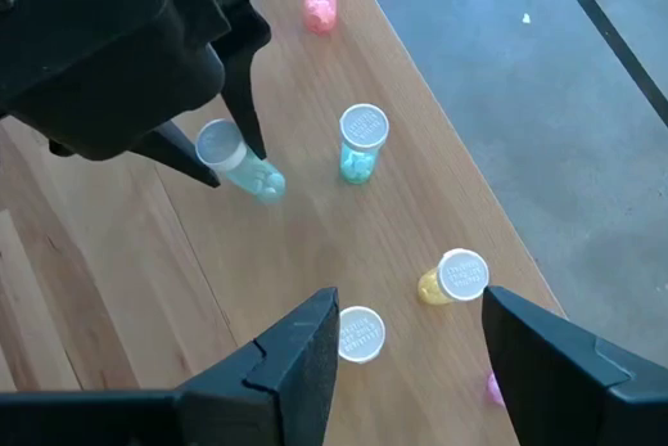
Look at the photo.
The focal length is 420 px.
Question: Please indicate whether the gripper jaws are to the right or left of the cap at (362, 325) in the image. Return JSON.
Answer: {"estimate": "right"}

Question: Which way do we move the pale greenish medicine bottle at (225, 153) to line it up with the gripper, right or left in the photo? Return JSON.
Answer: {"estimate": "right"}

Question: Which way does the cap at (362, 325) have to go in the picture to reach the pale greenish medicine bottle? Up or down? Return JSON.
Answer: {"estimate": "up"}

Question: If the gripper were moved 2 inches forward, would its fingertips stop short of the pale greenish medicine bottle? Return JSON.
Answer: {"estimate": true}

